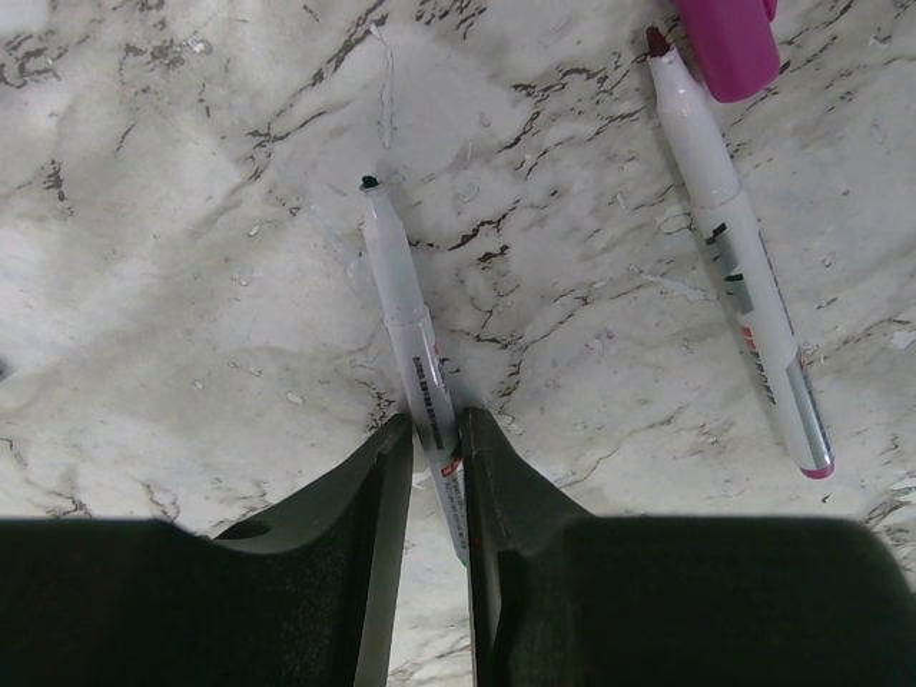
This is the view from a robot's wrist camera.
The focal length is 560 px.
Input: From the camera's view, which way, left or right, would the red cap at [730, 35] need to slide to meet the gripper?
a) right
b) left
Output: b
Input: Scanning this image right to left, as in Arabic, would you reach the red cap at [730, 35] after or before the centre?
a) before
b) after
Output: a
